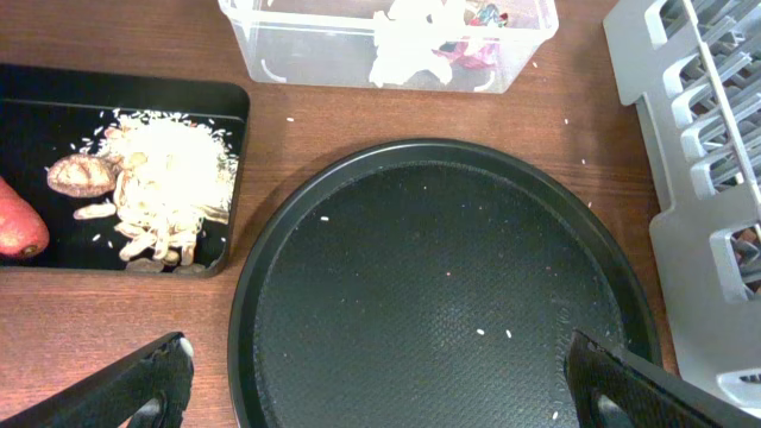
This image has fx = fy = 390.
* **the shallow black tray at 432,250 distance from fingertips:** 27.2 centimeters
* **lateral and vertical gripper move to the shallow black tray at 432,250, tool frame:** right 4.8 centimeters / down 11.7 centimeters
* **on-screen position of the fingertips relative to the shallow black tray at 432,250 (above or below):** below
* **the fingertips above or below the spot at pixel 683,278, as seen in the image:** below
